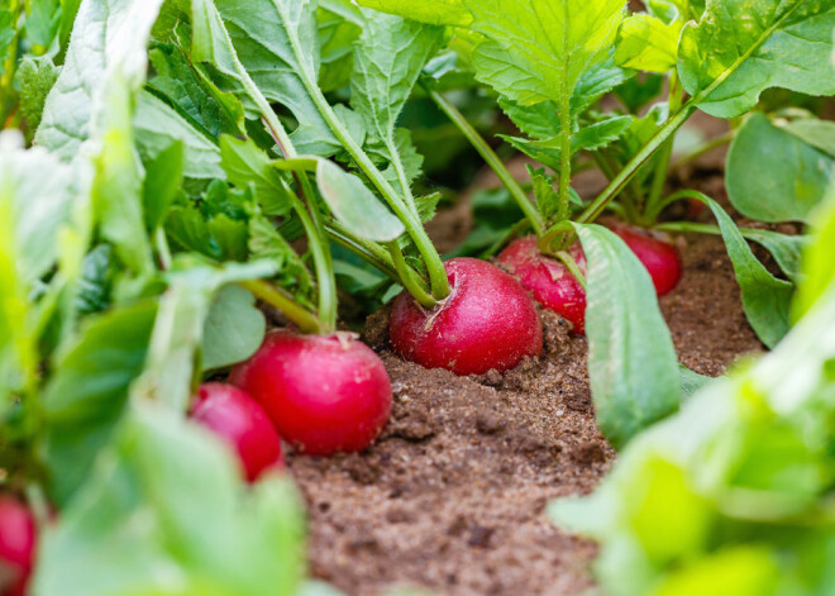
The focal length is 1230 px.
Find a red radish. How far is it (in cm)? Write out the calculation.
Position in the image: (319, 390)
Endpoints: (247, 361), (387, 419)
Size in pixels = sqrt((387 - 247)^2 + (419 - 361)^2) = 152 px
Real size: about 3.0 cm
Depth = focal length * real size / size in pixels = 1230 * 3.0 / 152 = 24.3 cm
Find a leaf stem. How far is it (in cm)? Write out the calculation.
Position in the image: (370, 170)
Endpoints: (273, 0), (448, 294)
Size in pixels = sqrt((448 - 273)^2 + (294 - 0)^2) = 342 px
Real size: about 7.8 cm
Depth = focal length * real size / size in pixels = 1230 * 7.8 / 342 = 28.1 cm
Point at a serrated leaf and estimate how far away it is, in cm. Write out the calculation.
Position in the image: (625, 341)
Endpoints: (605, 229), (640, 429)
Size in pixels = sqrt((640 - 605)^2 + (429 - 229)^2) = 203 px
Real size: about 3.9 cm
Depth = focal length * real size / size in pixels = 1230 * 3.9 / 203 = 23.6 cm
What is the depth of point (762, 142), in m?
0.35
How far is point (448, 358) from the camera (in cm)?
28.3
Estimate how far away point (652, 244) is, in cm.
34.2
